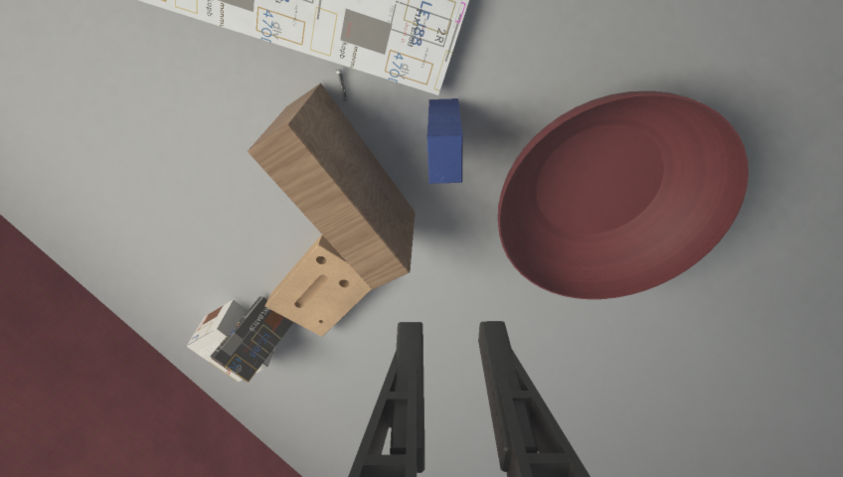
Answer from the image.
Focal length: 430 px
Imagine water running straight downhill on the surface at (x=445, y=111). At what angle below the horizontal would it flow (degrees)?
90
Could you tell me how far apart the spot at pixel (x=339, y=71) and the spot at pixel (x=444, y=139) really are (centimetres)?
10
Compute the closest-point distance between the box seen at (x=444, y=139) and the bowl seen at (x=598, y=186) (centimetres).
3
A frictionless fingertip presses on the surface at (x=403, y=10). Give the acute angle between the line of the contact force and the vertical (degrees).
0
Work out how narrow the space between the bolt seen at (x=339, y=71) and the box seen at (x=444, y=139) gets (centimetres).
6
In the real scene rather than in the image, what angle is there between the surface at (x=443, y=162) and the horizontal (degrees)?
0
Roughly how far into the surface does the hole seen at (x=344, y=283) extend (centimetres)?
1
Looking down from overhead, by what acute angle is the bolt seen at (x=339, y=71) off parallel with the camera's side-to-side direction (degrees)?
84
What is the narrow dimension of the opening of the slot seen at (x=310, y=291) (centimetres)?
1
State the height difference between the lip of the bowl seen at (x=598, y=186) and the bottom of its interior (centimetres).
4
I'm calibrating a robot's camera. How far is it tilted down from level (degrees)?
55
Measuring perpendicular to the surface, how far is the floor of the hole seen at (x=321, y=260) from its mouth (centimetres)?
1
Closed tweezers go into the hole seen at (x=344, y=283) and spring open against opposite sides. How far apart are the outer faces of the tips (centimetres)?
1
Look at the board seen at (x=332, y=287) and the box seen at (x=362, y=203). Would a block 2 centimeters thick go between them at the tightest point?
Yep.
